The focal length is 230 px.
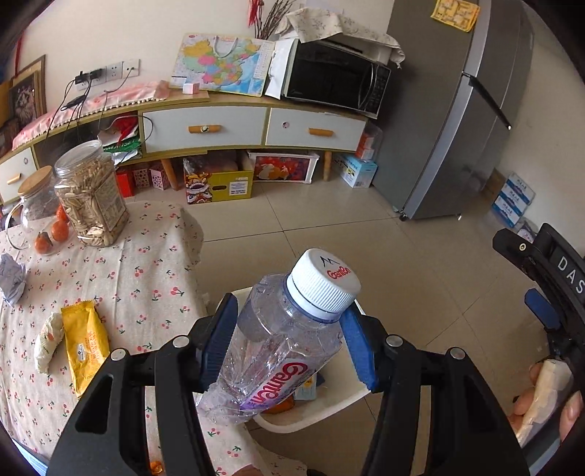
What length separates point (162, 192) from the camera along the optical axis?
87.7cm

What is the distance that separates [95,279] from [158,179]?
2.535 ft

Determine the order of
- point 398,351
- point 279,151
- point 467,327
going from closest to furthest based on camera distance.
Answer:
1. point 398,351
2. point 467,327
3. point 279,151

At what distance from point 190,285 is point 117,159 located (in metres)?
0.687

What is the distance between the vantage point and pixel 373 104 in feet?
2.692

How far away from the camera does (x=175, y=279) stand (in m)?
0.277

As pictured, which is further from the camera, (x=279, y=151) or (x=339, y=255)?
(x=279, y=151)

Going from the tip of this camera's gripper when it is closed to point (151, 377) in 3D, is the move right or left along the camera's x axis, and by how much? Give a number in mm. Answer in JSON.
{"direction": "left", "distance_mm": 48}

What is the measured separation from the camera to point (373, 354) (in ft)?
0.229

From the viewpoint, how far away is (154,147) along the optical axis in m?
0.690

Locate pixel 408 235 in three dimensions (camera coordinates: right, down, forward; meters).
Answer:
(0.594, -0.035, 0.996)

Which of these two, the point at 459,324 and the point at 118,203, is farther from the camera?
the point at 459,324

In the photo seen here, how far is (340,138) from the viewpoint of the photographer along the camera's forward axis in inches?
37.98

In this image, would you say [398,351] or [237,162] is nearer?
[398,351]

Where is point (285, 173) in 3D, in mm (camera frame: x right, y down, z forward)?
(-11, -331, 1057)

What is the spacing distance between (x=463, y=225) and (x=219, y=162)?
1.592 meters

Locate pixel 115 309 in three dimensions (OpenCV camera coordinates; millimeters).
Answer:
(-221, 86, 216)

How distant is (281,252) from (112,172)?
1.942 feet

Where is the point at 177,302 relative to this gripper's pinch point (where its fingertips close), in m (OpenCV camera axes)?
(-0.140, 0.042, 0.124)

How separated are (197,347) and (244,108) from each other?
2.812 ft

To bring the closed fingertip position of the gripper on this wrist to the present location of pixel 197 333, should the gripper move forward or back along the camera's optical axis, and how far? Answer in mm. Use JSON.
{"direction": "back", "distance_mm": 50}

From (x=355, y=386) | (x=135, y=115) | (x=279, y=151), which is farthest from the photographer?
(x=279, y=151)

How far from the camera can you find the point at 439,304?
72.4 centimetres

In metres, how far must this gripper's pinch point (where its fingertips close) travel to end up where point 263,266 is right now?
0.596

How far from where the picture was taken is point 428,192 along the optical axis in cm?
89.1

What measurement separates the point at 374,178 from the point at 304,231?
24.90 inches

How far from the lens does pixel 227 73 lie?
2.406 feet
